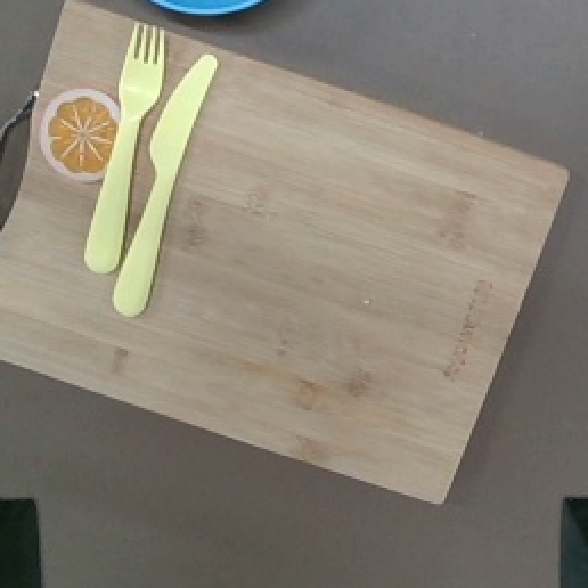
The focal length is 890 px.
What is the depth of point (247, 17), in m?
0.551
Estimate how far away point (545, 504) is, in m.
0.594
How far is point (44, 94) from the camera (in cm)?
54.7
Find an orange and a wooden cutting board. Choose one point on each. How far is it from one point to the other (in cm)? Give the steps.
Orange: at (74, 133), depth ≈ 54.7 cm
Wooden cutting board: at (354, 242), depth ≈ 55.6 cm
Offset in the image plane ≈ 18.7 cm
Depth offset = 55.6 - 54.7 = 0.9 cm
Straight-line distance = √(offset in the image plane² + depth offset²) = √(18.7² + 0.9²) = 18.7 cm
